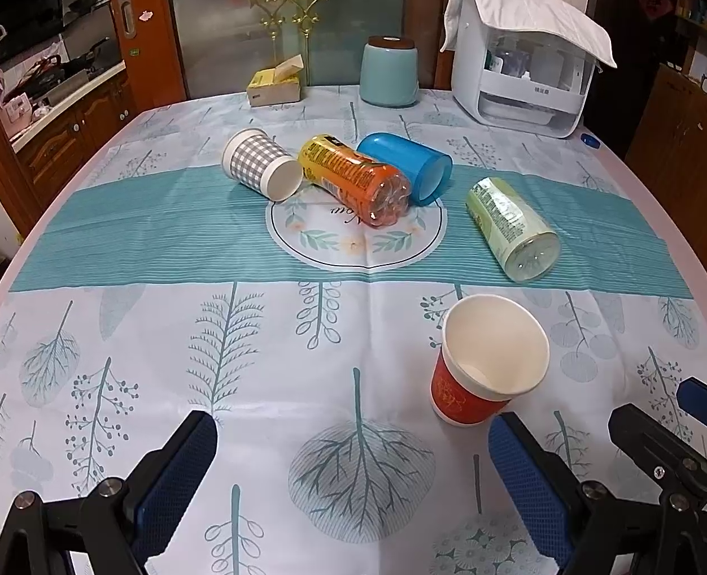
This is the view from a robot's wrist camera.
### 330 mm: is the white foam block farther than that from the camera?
Not in this picture.

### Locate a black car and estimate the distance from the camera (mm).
Not in view.

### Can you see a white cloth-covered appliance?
Yes.

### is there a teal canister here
Yes.

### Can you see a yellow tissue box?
Yes.

